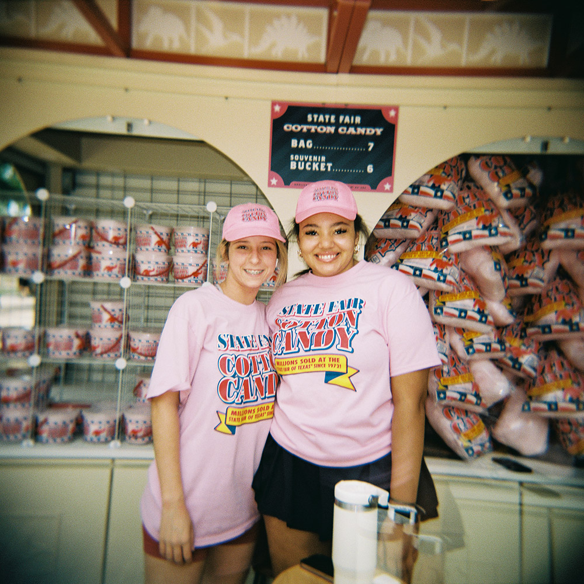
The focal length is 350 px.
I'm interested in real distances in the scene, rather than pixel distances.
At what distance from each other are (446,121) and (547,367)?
1.12 m

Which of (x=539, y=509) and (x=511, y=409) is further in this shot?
(x=511, y=409)

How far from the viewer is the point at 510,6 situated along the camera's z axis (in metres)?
1.07

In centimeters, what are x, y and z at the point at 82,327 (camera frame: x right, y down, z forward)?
(-95, 16, 160)

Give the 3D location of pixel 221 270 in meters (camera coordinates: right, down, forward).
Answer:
(-0.28, -0.09, 1.43)

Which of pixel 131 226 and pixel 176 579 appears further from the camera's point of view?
pixel 131 226

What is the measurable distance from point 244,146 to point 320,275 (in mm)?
720

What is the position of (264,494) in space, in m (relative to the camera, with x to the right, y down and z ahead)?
(-0.08, 0.61, 1.07)

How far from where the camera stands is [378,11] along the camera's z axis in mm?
1194

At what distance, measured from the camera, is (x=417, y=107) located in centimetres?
145

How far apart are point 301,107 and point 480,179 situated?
83cm

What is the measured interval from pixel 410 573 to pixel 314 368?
493 mm

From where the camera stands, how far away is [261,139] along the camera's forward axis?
1.47 metres

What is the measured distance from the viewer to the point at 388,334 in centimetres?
100

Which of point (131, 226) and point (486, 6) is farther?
point (131, 226)

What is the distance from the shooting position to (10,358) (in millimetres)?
1491

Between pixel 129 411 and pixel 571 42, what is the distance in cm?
213

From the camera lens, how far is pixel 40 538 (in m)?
1.40

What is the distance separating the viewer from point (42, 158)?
153 centimetres

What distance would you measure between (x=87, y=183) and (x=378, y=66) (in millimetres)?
1400

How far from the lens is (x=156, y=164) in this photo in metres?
1.61
